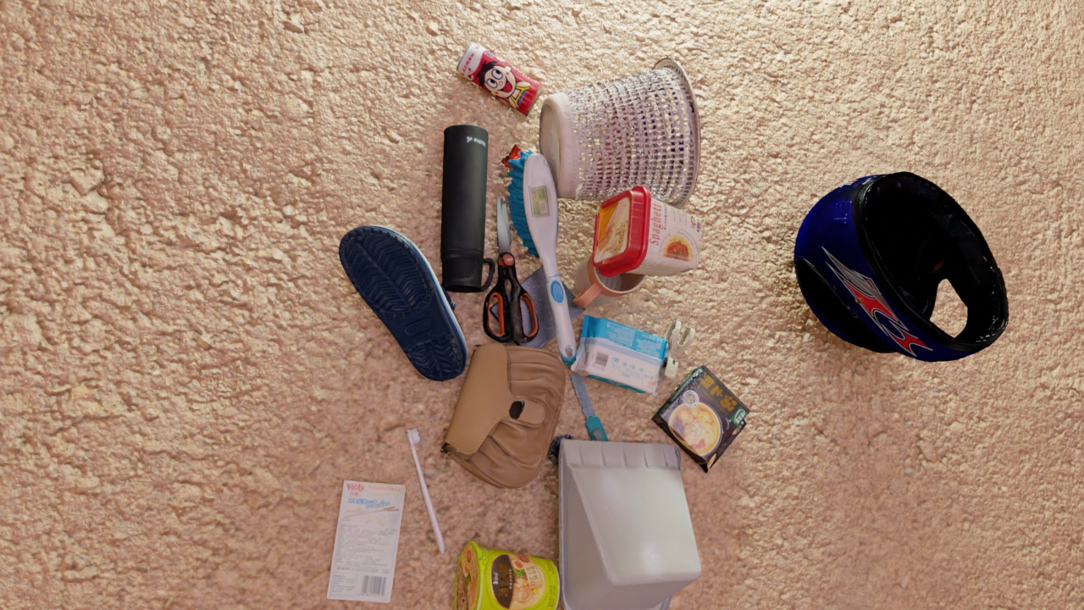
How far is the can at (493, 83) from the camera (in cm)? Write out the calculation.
Edge pixels: (462, 55), (534, 101)
True size parallel to the image plane ≈ 13.4 cm
Apparent size = √((534 - 462)² + (101 - 55)²) = 85 px
Focal length ≈ 780 px
Depth = focal length × true size / apparent size = 780 × 13.4 / 85 = 123.0 cm
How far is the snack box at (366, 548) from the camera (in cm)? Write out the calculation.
Edge pixels: (373, 482), (356, 601)
True size parallel to the image plane ≈ 16.4 cm
Apparent size = √((373 - 356)² + (601 - 482)²) = 120 px
Depth = focal length × true size / apparent size = 780 × 16.4 / 120 = 106.6 cm
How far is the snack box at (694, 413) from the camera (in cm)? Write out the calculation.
Edge pixels: (674, 389), (730, 443)
True size parallel to the image plane ≈ 12.1 cm
Apparent size = √((730 - 674)² + (443 - 389)²) = 78 px
Depth = focal length × true size / apparent size = 780 × 12.1 / 78 = 121.0 cm
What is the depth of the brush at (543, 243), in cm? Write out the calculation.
Edge pixels: (536, 152), (563, 361)
True size parallel to the image plane ≈ 30.9 cm
Apparent size = √((563 - 536)² + (361 - 152)²) = 211 px
Depth = focal length × true size / apparent size = 780 × 30.9 / 211 = 114.2 cm
